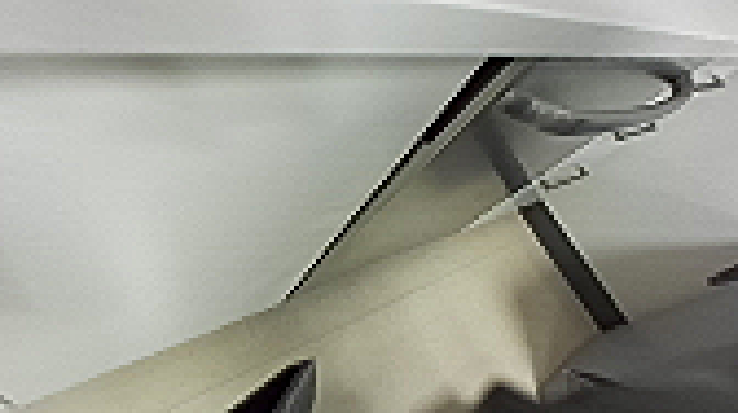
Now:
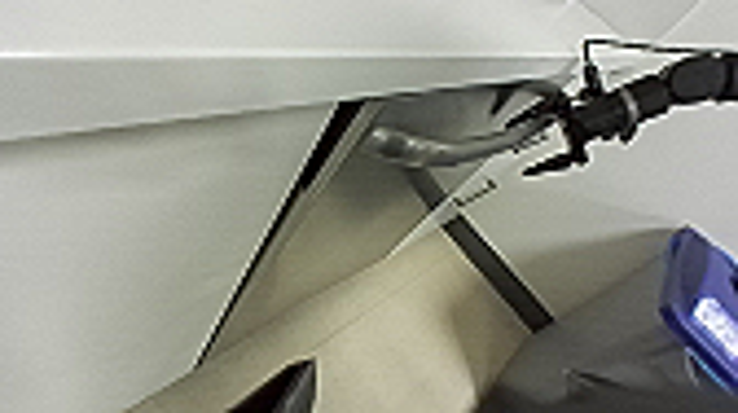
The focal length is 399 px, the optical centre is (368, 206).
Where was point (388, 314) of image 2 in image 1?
[456, 287]
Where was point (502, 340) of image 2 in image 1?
[568, 333]
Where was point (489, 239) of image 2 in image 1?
[568, 230]
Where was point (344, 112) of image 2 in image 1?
[486, 70]
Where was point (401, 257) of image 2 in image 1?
[474, 234]
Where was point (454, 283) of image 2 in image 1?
[525, 268]
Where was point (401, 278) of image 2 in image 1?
[472, 255]
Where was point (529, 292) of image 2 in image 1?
[604, 290]
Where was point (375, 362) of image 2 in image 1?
[438, 329]
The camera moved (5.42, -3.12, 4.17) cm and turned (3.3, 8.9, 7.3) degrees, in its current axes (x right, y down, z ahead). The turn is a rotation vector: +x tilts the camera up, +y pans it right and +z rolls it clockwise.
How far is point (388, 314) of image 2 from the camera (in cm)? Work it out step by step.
Same point in image 1: (456, 287)
Lens distortion: small
Without the rotation = (456, 287) rotated by (-3.3, -8.9, -7.3) degrees = (404, 301)
Parallax in x = 404 - 388 = 16 px
Pixels from centre = 404 - 368 = 36 px
Depth = (focal length · move right - pixels from centre · move ahead) / parallax = (399 · 5.42 - 36 · 4.17) / 16 = (2162.58 - 150.12) / 16 = 2012.46 / 16 = 125.8 cm
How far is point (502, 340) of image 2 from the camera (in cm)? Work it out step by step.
Same point in image 1: (568, 333)
Lens distortion: small
Without the rotation = (568, 333) rotated by (-3.3, -8.9, -7.3) degrees = (513, 328)
Parallax in y = 328 - 340 = -12 px
Pixels from centre = 328 - 206 = 122 px
Depth = (focal length · move down - pixels from centre · move ahead) / parallax = (399 · (-3.12) - 122 · 4.17) / (-12) = (-1244.88 - 508.74) / (-12) = -1753.62 / (-12) = 146.1 cm
